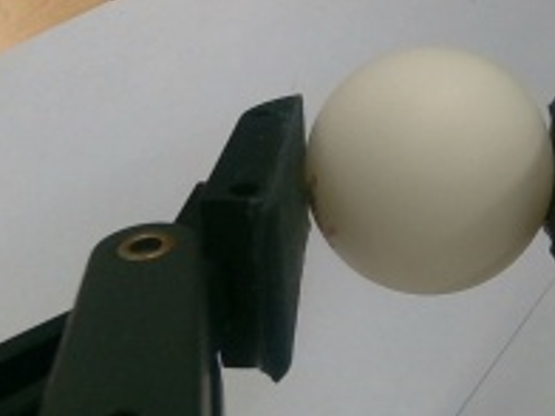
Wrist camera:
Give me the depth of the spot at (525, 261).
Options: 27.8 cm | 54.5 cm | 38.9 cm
27.8 cm
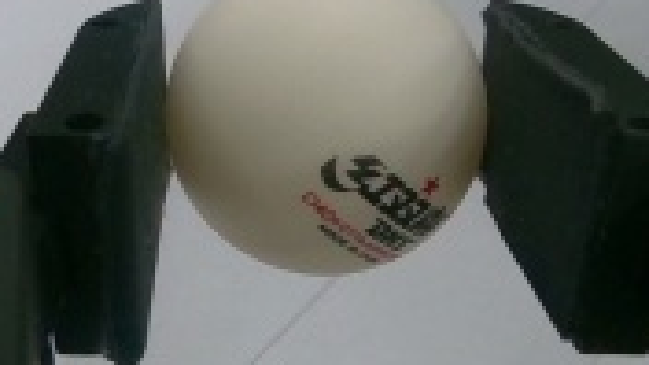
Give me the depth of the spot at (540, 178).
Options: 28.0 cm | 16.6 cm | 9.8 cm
9.8 cm
